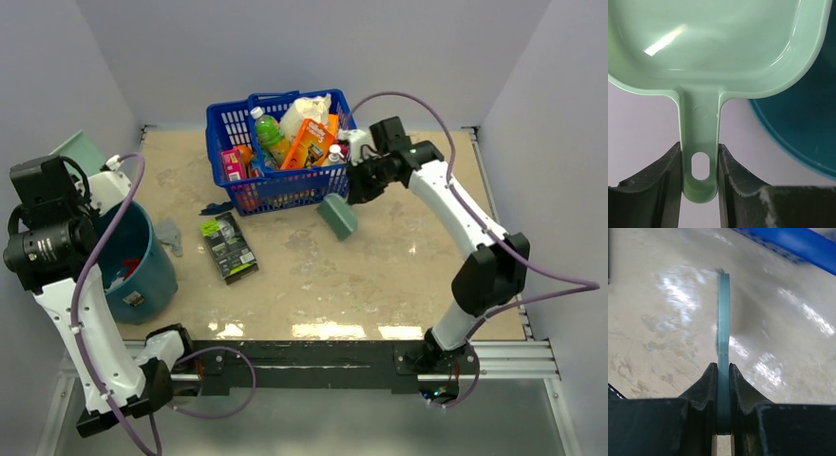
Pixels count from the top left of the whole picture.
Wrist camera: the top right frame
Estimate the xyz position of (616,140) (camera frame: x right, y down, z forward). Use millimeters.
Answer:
(-202, 51, 342)

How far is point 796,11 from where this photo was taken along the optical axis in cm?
12.0

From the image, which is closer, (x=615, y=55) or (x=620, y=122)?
(x=615, y=55)

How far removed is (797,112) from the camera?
11.56 inches

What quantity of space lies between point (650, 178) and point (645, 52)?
0.09 meters

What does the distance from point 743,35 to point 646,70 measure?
0.07 meters

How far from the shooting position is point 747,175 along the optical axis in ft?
0.28

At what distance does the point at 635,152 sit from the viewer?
0.34m

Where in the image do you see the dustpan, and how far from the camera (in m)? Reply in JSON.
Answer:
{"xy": [698, 47], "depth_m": 0.129}

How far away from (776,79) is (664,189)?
0.09 metres

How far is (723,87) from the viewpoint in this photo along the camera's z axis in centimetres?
11.8

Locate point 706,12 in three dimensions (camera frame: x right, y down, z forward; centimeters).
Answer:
(-1.1, -6.7, 12.1)

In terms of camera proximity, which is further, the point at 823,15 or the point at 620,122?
the point at 620,122

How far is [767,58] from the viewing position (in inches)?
5.26

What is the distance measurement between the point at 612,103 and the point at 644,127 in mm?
78

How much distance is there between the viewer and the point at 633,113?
33.5 centimetres

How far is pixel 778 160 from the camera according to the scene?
1.173ft

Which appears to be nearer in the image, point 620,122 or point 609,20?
point 609,20
